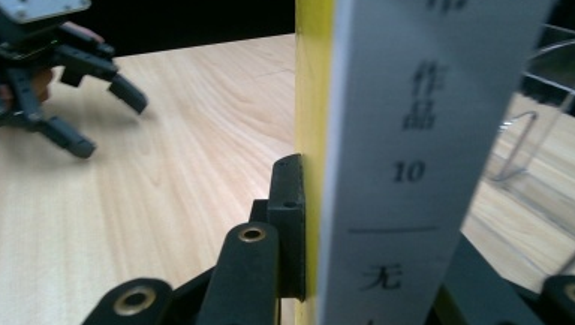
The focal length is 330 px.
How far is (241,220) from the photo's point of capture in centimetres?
24.5

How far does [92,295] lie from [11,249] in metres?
0.074

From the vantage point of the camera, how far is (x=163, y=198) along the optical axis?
263 millimetres

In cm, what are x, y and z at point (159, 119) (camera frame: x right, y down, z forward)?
(-13.9, -4.7, 35.8)

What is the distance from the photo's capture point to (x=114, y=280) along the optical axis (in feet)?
0.674

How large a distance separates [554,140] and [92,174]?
1.536ft

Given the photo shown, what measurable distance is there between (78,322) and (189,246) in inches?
2.81

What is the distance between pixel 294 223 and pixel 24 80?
0.299 meters

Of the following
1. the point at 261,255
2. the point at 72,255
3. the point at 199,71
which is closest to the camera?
the point at 261,255

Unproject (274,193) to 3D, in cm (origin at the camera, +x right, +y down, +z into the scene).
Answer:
(-0.3, 0.8, 8.5)

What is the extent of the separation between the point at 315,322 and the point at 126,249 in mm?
204

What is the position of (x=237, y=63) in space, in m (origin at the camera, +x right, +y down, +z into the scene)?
(-0.074, -0.148, 0.487)

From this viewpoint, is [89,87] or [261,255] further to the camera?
[89,87]

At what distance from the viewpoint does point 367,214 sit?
44 millimetres

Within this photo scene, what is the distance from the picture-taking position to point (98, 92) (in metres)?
0.403

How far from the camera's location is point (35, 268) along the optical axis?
0.210 metres

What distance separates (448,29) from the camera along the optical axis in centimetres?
3.2

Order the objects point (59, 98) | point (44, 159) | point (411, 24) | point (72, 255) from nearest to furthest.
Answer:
point (411, 24) < point (72, 255) < point (44, 159) < point (59, 98)

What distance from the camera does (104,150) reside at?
0.311 meters

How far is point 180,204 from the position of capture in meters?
0.258

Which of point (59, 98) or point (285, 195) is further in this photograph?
point (59, 98)

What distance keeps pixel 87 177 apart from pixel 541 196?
1.281 feet

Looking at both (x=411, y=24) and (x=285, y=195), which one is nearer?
(x=411, y=24)
